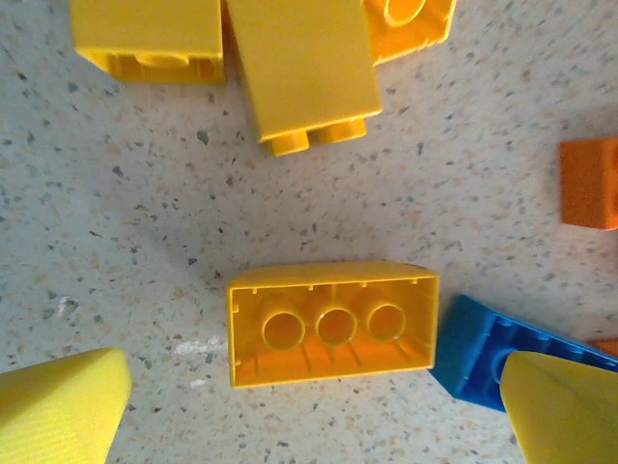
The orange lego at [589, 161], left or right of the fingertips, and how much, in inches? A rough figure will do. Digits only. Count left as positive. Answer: -4
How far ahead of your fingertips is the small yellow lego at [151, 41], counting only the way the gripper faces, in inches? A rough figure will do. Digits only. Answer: 1
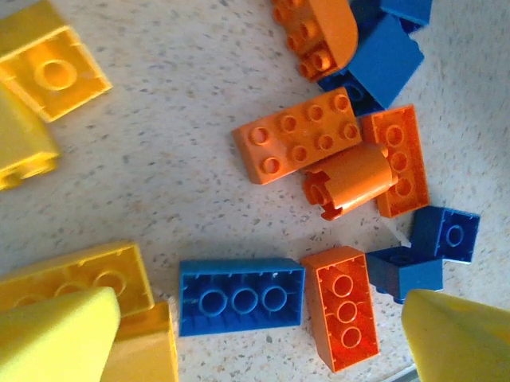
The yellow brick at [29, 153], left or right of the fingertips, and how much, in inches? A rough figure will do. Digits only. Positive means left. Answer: +3
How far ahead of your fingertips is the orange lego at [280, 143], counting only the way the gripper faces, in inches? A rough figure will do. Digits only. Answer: 3
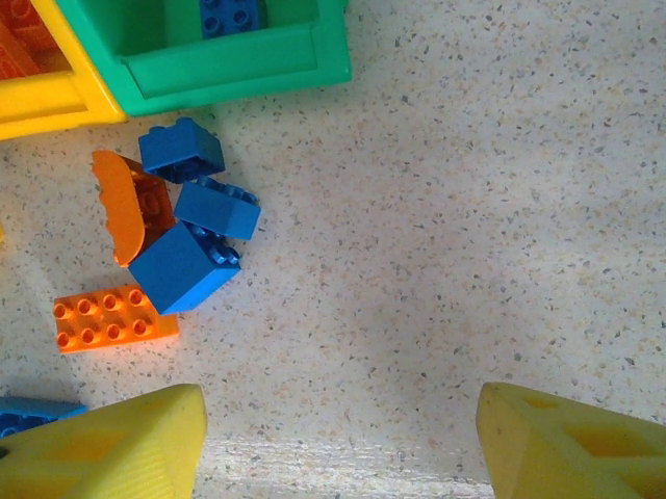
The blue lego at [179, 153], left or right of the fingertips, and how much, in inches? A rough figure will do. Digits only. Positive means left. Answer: +3
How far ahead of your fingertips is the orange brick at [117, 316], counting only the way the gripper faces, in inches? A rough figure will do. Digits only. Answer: 4
